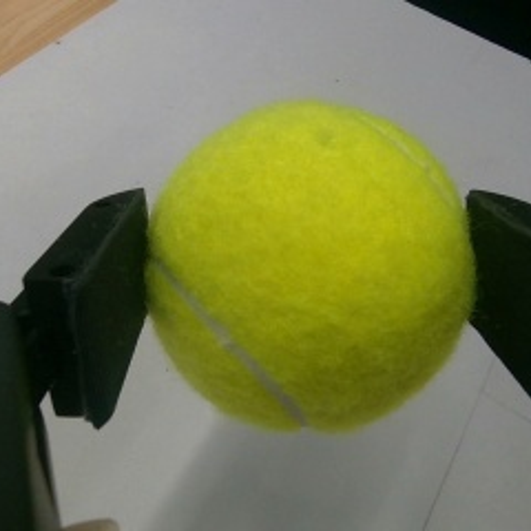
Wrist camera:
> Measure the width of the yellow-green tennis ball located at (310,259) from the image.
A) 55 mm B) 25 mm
A
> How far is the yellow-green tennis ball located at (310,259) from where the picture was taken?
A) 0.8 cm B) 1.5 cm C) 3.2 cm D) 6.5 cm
D
